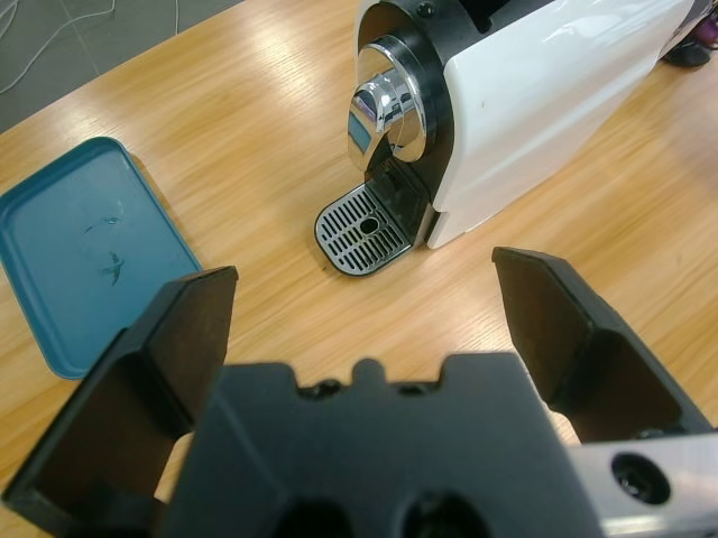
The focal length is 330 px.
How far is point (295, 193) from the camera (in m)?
0.366
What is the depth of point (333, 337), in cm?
33.1
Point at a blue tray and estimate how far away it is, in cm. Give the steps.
Pixel: (77, 258)
Edge pixels: (18, 301), (162, 208)
Size in the image = sqrt((162 - 18)^2 + (301 - 208)^2) = 171 px
True size: about 17.0 cm
Depth = focal length * true size / size in the image = 330 * 17.0 / 171 = 32.8 cm
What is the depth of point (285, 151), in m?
0.378
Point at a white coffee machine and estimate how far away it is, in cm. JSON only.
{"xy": [539, 102], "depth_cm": 18.1}
